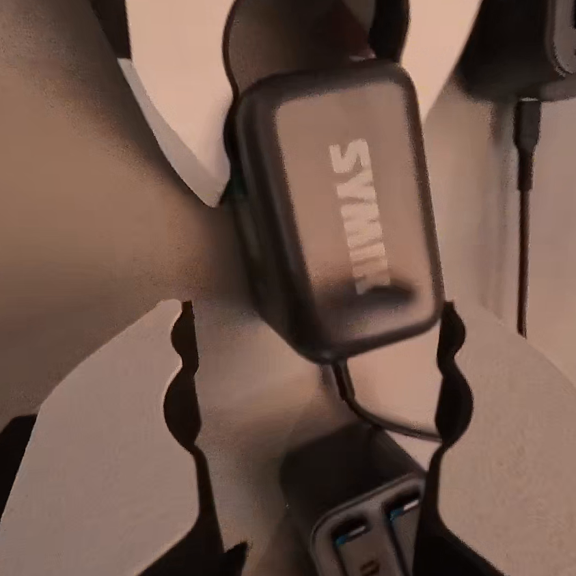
Question: When you look at this picture and think about how far things are from the camera, which would you say is nearer, point (294, 544) or point (132, 49)?
Answer: point (132, 49)

Question: Estimate the camera's range to point (80, 119). Measure in cm. Just the number.
Answer: 18.1

Question: how far away is point (19, 249) from the camera in this shot
Measure in cm. Just the number.
Answer: 18.1

Question: Point (45, 480) nearer to the lens than point (279, 464)?
Answer: yes

Question: Using depth, how far is point (45, 480) from point (294, 544)? Measure in cm. Just the number.
Answer: 16.9

